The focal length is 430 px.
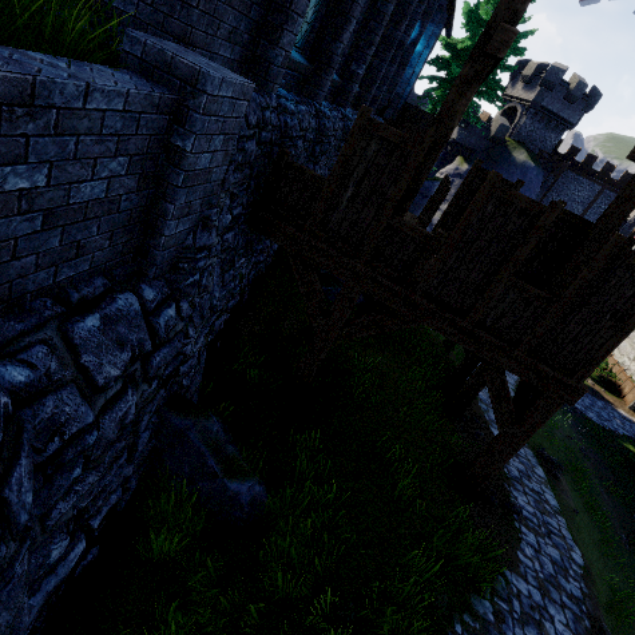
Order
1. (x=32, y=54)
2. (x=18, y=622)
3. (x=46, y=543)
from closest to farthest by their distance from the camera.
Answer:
(x=32, y=54) → (x=18, y=622) → (x=46, y=543)

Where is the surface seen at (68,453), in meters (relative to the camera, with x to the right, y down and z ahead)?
(-2.17, 1.17, 3.62)

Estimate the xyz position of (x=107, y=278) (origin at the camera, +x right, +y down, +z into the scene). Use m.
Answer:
(-2.17, -0.41, 4.25)

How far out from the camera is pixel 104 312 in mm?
3968

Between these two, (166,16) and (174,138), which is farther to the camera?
(166,16)

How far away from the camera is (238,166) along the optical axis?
6175mm

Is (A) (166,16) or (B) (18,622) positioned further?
(A) (166,16)

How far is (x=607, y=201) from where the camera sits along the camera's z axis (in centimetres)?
4649

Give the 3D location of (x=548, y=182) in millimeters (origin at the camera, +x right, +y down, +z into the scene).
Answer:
(24632, -14685, 47080)

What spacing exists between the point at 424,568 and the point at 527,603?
2104mm

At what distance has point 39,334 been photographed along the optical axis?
3.36 metres

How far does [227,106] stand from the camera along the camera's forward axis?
4232 millimetres

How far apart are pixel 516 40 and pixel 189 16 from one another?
87.1ft

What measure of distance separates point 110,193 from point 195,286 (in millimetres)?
1878

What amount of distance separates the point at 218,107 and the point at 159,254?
1654 millimetres

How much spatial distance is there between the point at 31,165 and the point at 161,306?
2316mm

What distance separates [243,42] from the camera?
5994 mm

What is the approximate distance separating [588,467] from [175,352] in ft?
60.1

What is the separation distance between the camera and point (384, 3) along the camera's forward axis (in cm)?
1068

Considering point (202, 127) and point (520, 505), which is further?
point (520, 505)

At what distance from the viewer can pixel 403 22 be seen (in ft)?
43.4

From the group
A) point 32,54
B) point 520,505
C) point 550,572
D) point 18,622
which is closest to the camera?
point 32,54

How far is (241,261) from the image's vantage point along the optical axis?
25.8 feet
